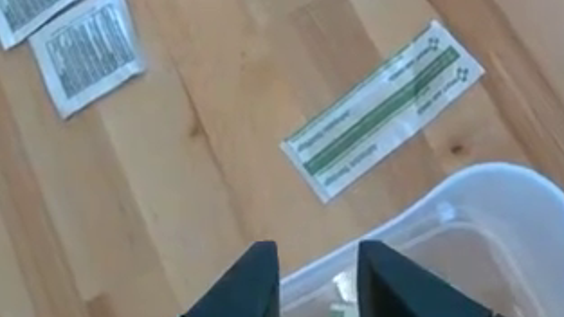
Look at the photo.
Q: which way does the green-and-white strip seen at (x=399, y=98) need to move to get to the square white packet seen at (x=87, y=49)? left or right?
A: left
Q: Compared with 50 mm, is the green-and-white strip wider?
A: no
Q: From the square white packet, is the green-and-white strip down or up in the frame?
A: down
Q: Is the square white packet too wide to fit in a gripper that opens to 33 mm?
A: yes
